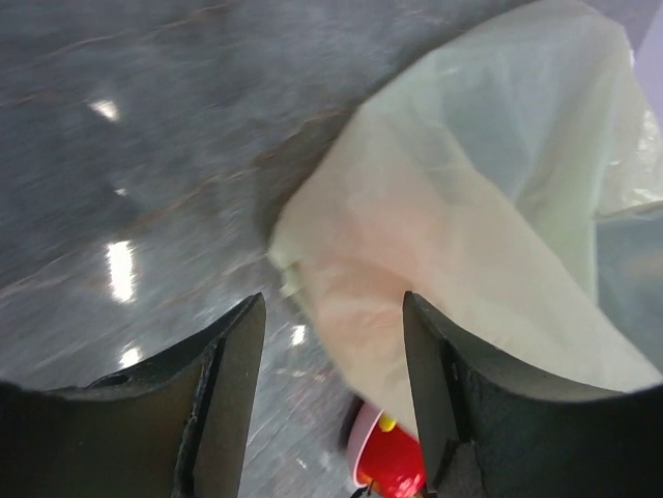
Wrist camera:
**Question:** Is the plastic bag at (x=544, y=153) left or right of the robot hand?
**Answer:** Right

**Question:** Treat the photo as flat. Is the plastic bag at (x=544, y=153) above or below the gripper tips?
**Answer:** Above

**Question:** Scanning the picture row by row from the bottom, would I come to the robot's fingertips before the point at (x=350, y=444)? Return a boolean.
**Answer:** False

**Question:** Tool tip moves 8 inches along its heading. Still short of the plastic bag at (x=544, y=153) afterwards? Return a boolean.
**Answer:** False

